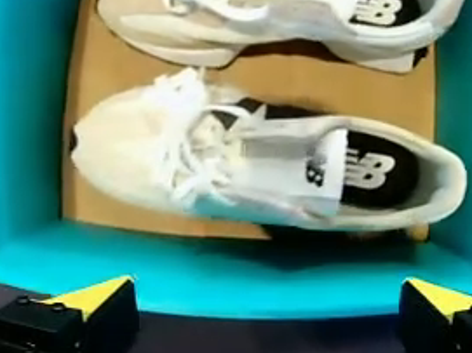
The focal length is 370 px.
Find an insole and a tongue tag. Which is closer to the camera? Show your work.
Insole: pixel (387, 6), depth ≈ 28.3 cm
Tongue tag: pixel (302, 171), depth ≈ 21.3 cm
Compare the depths: 21.3 < 28.3
Closer to the camera: tongue tag
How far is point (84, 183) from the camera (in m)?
0.304
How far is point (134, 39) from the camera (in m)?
0.269
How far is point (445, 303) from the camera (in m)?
0.088
